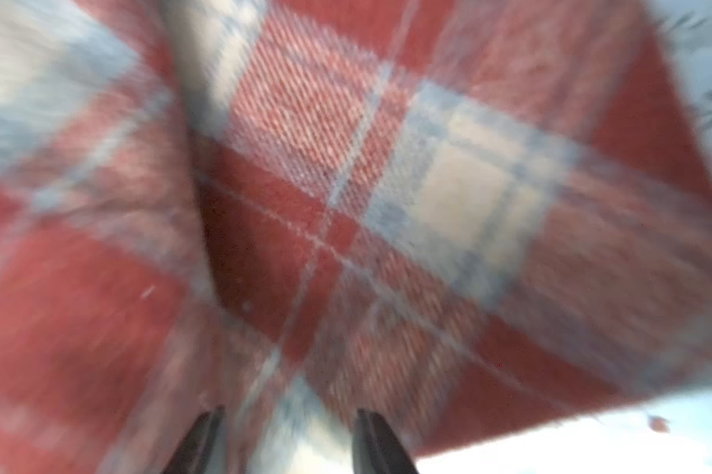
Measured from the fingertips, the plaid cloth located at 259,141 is 7.9cm away.
